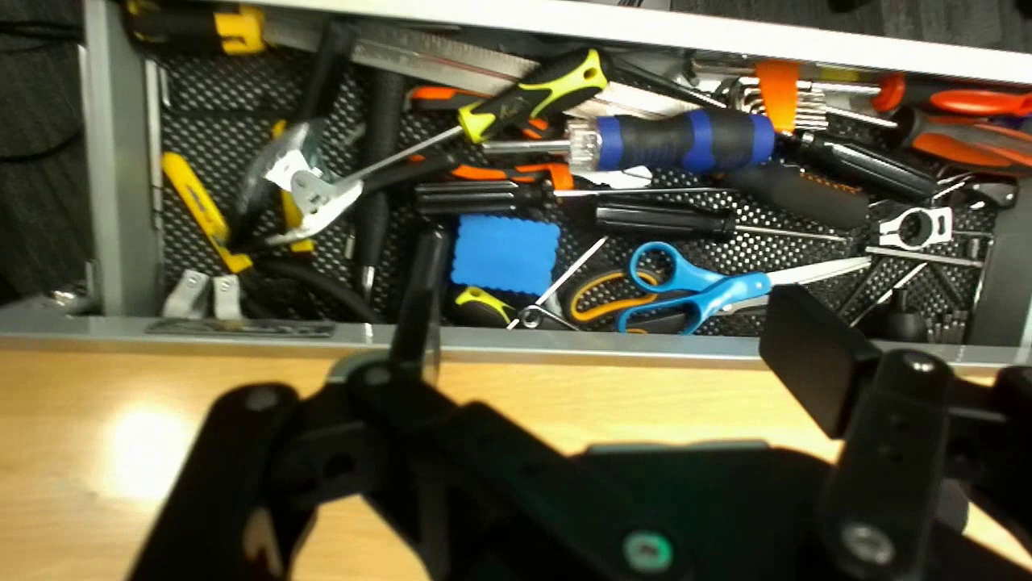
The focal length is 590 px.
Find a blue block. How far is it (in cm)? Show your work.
Location: (506, 247)
Endpoints: (500, 289), (510, 218)
Span in the image = √((510 - 500)² + (289 - 218)²) = 72 px
Physical span ≈ 5.2 cm
Distance = focal length · physical span / span in the image = 590 · 5.2 / 72 = 42.6 cm
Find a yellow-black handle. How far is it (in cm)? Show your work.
Location: (568, 79)
Endpoints: (465, 132), (606, 61)
Span in the image = √((606 - 465)² + (132 - 61)²) = 158 px
Physical span ≈ 10.4 cm
Distance = focal length · physical span / span in the image = 590 · 10.4 / 158 = 38.8 cm
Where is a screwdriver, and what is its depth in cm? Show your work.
Location: (603, 135)
Endpoints: (627, 116), (630, 166)
Span in the image = √((630 - 627)² + (166 - 116)²) = 50 px
Physical span ≈ 3.4 cm
Distance = focal length · physical span / span in the image = 590 · 3.4 / 50 = 40.1 cm
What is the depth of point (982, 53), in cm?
41.0
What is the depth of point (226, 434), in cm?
9.4
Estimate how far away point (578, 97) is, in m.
0.392
